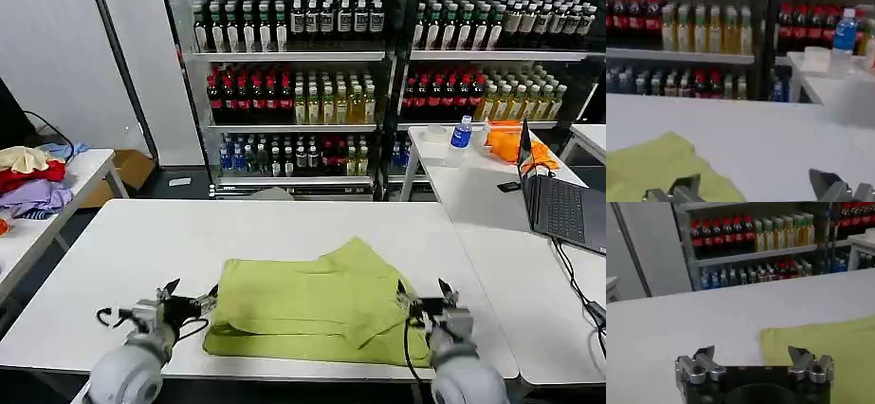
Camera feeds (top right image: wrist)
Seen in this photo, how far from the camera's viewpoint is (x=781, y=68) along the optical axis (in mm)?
1508

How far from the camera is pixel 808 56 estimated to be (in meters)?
1.06

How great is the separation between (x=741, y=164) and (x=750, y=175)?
2.8cm

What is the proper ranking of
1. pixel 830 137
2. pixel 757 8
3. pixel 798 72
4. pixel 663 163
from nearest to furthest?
pixel 663 163 → pixel 830 137 → pixel 798 72 → pixel 757 8

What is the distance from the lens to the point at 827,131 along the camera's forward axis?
0.53 m

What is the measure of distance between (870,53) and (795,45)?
1.288 feet

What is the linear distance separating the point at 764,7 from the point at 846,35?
45.3 centimetres

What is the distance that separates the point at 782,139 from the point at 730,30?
0.92 meters

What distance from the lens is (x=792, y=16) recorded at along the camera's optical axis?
4.308 feet

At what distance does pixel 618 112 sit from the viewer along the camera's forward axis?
0.55 meters

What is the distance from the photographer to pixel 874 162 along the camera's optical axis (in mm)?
433

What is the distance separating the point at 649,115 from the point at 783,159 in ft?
0.92

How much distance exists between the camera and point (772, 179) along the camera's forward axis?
38.0 cm

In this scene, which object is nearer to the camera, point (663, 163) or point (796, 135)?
point (663, 163)

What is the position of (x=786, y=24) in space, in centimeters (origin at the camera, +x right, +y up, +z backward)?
(21.8, 35.6, -131.2)

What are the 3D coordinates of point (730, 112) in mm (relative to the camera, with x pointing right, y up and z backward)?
(-20, -25, -582)

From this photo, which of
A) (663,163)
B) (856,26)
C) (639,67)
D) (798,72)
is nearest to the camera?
(663,163)

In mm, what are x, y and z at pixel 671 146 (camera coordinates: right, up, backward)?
(-110, -73, -444)

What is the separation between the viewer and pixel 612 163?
39.1cm

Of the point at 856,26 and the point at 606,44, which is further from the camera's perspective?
the point at 606,44

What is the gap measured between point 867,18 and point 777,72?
1.685 ft

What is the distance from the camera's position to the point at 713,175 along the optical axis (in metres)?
0.38

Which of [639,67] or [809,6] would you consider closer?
[809,6]
